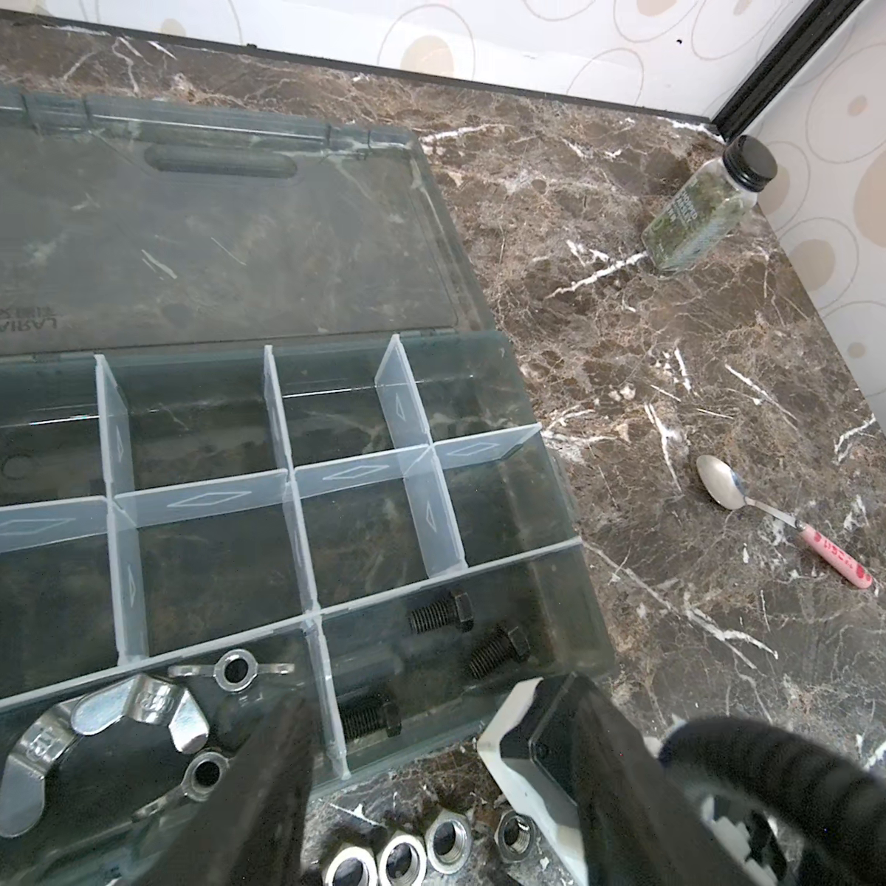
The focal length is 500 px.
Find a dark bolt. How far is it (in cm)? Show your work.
Position in the image: (444, 613)
Edges: (410, 611), (472, 610)
Size in pixels = sqrt((472 - 410)^2 + (611 - 610)^2) = 62 px
Physical size: about 3.3 cm
Depth = focal length * physical size / size in pixels = 500 * 3.3 / 62 = 26.6 cm
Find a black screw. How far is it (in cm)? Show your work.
Position in the image: (509, 644)
Edges: (469, 661), (525, 636)
Size in pixels = sqrt((525 - 469)^2 + (661 - 636)^2) = 61 px
Physical size: about 3.4 cm
Depth = focal length * physical size / size in pixels = 500 * 3.4 / 61 = 27.9 cm
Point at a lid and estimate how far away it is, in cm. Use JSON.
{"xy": [125, 223], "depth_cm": 31.1}
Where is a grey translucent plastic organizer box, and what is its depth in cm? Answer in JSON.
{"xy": [139, 509], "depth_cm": 22.2}
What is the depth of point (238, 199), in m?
0.345
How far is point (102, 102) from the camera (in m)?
0.326
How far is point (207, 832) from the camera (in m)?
0.063
